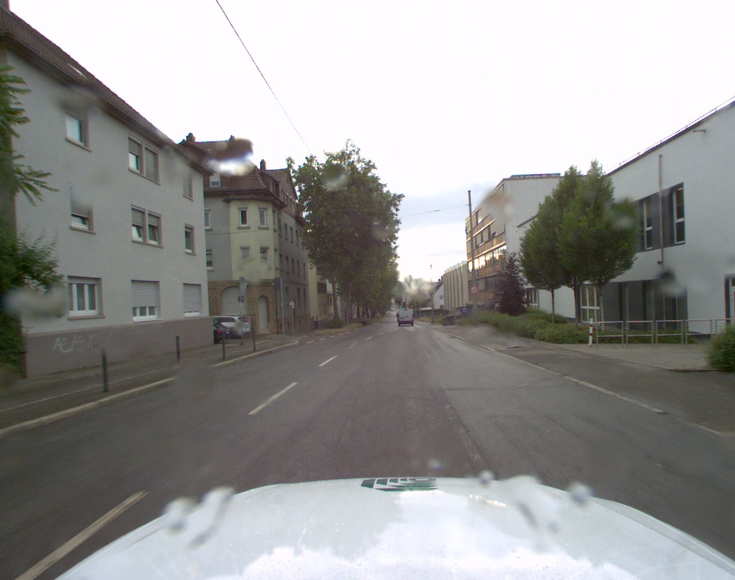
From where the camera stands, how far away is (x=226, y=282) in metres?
38.0

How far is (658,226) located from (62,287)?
24.0 meters

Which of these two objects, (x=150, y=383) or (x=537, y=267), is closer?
(x=150, y=383)

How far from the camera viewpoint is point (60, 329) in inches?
578

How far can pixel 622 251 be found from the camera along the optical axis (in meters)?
17.9

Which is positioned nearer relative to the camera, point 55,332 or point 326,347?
point 55,332

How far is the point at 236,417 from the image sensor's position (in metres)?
6.81

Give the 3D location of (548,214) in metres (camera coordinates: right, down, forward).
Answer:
(8.96, -3.66, 21.98)

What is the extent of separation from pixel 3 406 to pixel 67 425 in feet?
8.01

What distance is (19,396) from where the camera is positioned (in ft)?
32.0

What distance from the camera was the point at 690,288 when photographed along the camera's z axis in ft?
62.7

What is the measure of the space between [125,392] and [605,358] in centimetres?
1122

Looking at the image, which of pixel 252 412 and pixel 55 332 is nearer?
pixel 252 412

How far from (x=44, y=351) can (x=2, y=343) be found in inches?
49.8

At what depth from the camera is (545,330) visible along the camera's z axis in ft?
61.3

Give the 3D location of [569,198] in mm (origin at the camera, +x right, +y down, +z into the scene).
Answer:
(9739, -4342, 21526)

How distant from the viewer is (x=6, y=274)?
12.7 meters

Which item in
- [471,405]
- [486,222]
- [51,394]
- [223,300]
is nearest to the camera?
[471,405]

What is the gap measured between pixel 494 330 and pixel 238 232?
861 inches

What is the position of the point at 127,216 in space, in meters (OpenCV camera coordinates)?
(-9.30, -2.81, 18.60)

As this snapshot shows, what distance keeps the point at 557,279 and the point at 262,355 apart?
47.0ft

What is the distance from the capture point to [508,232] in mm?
50850

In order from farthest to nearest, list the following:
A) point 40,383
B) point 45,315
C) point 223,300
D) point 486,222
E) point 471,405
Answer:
point 486,222 > point 223,300 > point 45,315 > point 40,383 > point 471,405
